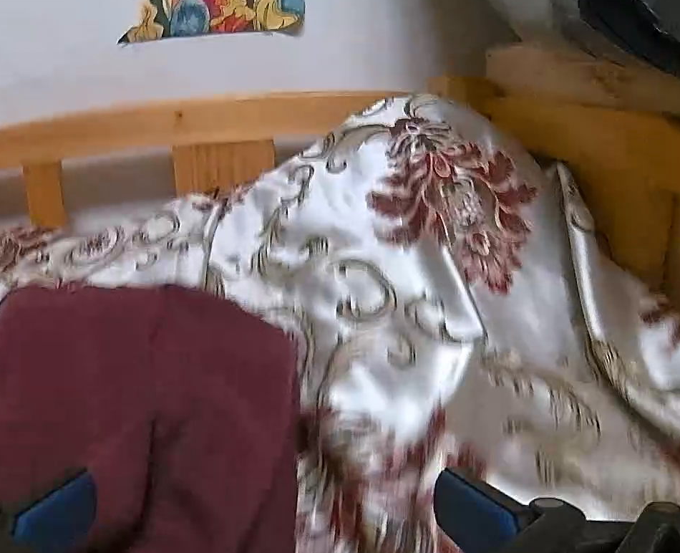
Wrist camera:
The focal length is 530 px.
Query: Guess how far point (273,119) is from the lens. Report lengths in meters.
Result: Somewhere near 0.602 m.
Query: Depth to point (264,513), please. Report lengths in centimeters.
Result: I'd estimate 22.5 cm.
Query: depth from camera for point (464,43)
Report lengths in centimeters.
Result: Its depth is about 68.0 cm.
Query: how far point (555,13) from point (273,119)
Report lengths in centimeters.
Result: About 34.6 cm, straight-line.
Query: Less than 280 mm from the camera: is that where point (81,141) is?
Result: No.
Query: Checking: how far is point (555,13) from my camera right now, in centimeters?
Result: About 36.4 cm.
